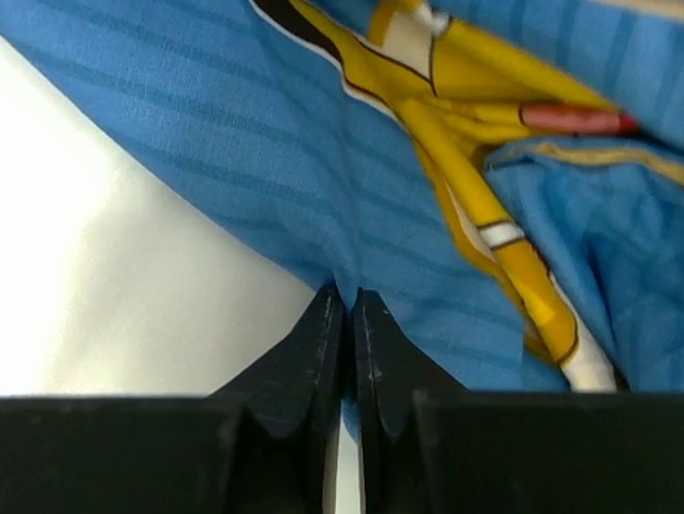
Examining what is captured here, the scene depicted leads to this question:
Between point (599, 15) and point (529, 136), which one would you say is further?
point (529, 136)

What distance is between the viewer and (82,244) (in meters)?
0.131

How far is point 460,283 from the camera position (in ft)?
0.528

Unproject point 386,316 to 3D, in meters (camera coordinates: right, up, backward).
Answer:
(0.009, -0.012, -0.121)

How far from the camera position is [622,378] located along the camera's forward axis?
0.576 feet

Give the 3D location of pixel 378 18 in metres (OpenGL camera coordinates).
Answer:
(0.010, 0.064, -0.153)

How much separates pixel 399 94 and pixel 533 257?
0.061m

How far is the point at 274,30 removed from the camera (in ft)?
0.473

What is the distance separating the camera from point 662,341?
0.540 feet

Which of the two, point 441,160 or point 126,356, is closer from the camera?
point 126,356

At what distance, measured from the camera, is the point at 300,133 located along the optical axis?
13.8 cm

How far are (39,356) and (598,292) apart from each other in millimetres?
153

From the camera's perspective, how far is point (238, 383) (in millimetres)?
88

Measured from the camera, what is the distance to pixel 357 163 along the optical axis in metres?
0.153

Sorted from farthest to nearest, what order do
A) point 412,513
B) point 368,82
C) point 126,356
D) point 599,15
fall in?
point 368,82
point 126,356
point 599,15
point 412,513

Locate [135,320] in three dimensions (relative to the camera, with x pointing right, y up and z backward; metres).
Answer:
(-0.048, -0.015, -0.137)

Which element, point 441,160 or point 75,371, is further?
point 441,160

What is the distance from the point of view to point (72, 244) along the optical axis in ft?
0.427

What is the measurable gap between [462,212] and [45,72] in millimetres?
108

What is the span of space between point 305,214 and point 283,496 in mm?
89

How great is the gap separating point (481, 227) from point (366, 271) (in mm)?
37

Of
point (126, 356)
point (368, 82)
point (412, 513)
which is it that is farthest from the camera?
point (368, 82)

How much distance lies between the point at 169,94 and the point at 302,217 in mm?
40
